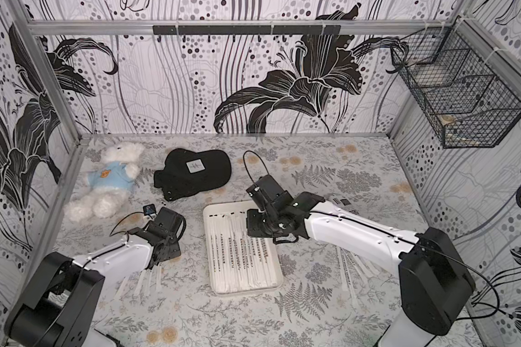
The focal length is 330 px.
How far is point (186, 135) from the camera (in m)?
1.271
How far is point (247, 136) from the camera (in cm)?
126.4
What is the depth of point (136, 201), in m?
1.059
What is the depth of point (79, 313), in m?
0.456
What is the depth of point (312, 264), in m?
0.922
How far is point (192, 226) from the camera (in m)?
1.002
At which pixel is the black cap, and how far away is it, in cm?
(185, 172), 108.7 cm
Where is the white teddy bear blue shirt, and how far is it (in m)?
(111, 182), 1.018 m
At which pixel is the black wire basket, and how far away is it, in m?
(467, 88), 0.906 m
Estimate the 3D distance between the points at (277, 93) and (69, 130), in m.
0.758
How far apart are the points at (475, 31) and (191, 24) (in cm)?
73.0
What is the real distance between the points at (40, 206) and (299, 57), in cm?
93.8
